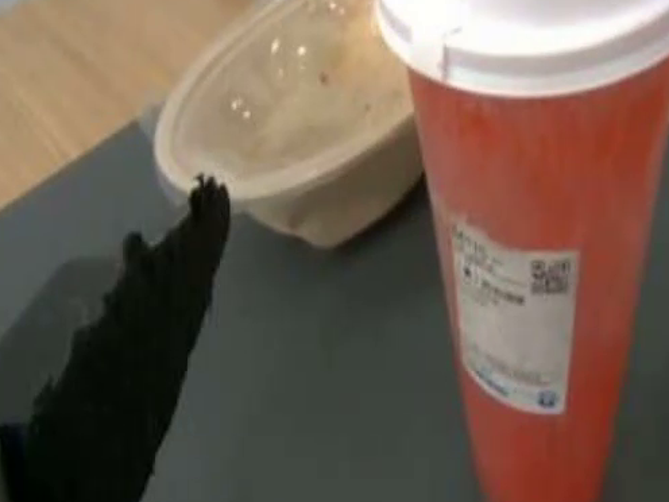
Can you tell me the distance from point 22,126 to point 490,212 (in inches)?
17.92

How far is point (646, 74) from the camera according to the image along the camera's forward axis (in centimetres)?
14.0

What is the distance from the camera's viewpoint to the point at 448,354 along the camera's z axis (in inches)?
12.85

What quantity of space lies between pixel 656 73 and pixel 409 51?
0.193 feet

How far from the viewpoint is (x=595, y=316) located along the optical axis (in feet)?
0.620

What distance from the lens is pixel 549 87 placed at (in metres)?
0.139

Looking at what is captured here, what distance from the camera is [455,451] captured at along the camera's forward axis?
11.59 inches

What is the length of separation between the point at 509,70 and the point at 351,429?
198mm

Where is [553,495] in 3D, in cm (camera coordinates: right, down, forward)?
(8.5, 7.1, 24.6)

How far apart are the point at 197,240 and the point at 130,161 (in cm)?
37.9

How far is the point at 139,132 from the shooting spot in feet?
1.609

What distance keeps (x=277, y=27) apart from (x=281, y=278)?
0.124 metres

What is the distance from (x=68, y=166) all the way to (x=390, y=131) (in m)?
0.267

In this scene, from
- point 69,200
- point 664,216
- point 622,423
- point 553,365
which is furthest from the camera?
point 69,200

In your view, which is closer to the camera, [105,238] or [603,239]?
[603,239]

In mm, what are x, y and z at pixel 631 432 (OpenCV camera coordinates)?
(133, 62, 279)

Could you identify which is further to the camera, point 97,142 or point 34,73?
point 34,73

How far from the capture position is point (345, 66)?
0.435 metres

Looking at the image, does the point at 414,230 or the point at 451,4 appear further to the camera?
the point at 414,230

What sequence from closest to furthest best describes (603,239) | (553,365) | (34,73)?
(603,239) < (553,365) < (34,73)

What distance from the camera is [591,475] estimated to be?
0.246 m

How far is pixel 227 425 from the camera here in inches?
13.04

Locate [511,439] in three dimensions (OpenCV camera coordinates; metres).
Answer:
(0.064, 0.051, 0.232)
